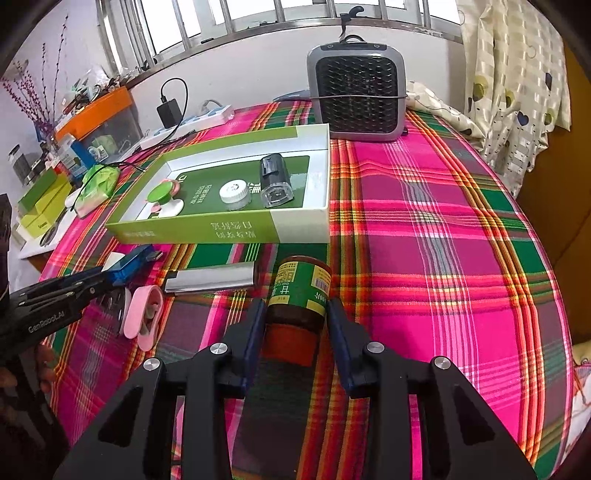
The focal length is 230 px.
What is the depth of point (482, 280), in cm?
12.0
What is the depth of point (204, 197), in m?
0.230
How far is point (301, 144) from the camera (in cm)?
24.8
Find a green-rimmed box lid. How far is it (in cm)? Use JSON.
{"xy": [300, 220], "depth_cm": 15.0}
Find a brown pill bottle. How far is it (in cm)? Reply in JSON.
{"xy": [296, 310], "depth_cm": 10.0}
